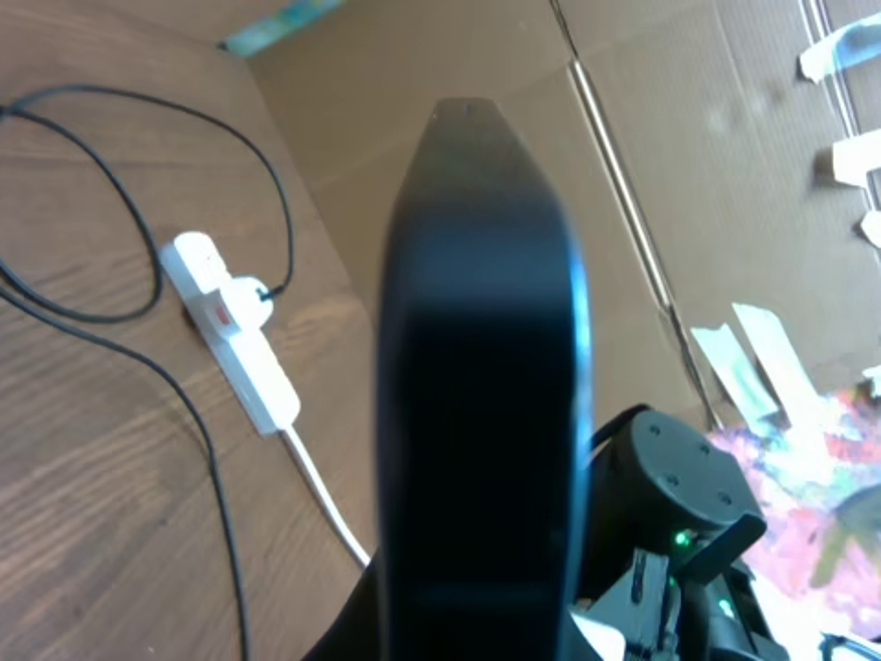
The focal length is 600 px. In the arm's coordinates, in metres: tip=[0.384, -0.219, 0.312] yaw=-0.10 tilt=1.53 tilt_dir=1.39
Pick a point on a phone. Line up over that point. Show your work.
Phone: pixel (483, 349)
Spot straight below the gripper: left of the image
Gap right in the image ≈ -0.046 m (as if seen from straight overhead; perspective puts the point's pixel right of the landing spot)
Gap up in the image ≈ -0.023 m
Image right, in the arm's axes = (cos(yaw), sin(yaw)) = (cos(-0.10), sin(-0.10)) = (0.995, -0.100)
Image up, in the arm's axes = (-sin(yaw), cos(yaw)) = (0.100, 0.995)
Move = gap right × image right + gap up × image up = -0.046 × (0.995, -0.100) + (-0.023) × (0.100, 0.995) = (-0.048, -0.018) m
New position = tip + move = (0.384, -0.219) + (-0.048, -0.018) = (0.336, -0.237) m
Length of the move = √((-0.048)² + (-0.018)²) = 0.051 m
Lined up before moving (within 0.02 m)? 0.051 ≥ 0.02, so no
